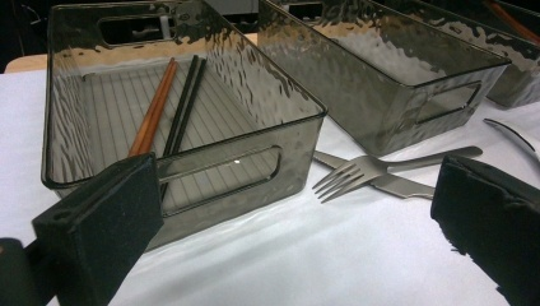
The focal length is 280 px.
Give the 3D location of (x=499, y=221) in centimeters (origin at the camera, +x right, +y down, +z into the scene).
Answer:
(5.2, 1.5, 6.2)

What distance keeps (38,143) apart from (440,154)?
37.2 centimetres

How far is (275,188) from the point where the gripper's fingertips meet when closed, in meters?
0.09

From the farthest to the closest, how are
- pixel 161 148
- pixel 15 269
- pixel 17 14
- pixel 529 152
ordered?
pixel 17 14 → pixel 529 152 → pixel 161 148 → pixel 15 269

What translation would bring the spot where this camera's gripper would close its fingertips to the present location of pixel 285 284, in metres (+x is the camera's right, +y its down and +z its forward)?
(0.000, 0.074, 0.058)

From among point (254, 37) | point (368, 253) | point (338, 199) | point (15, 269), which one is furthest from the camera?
point (254, 37)

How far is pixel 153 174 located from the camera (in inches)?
3.15

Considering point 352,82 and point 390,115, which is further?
point 352,82

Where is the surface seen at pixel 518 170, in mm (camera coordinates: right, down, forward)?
(241, 16, 266)

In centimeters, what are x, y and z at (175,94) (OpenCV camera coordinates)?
(-10.6, -6.6, 30.9)

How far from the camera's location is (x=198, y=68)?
352mm

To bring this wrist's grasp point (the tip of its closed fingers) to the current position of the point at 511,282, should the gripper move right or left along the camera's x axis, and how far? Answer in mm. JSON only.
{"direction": "right", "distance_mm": 44}

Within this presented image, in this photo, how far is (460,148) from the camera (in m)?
0.28

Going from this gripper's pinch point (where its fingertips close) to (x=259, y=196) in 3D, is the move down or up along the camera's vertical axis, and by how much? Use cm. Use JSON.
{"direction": "down", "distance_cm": 2.4}

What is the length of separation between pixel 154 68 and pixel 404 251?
33.7 centimetres

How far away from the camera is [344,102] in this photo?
27.4 cm

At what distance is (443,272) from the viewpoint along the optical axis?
18.4 centimetres

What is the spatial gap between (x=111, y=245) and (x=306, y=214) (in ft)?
0.53

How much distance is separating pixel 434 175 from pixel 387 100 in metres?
0.09

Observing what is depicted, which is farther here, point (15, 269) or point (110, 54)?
point (110, 54)

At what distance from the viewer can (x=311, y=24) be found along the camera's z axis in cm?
44.1

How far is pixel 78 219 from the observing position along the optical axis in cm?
5.3

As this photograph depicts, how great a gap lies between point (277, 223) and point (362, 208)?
0.230 ft

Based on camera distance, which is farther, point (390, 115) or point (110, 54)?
point (110, 54)

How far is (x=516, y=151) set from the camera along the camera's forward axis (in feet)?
0.94

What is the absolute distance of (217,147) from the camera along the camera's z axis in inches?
5.73

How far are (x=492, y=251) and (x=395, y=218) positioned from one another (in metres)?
0.16
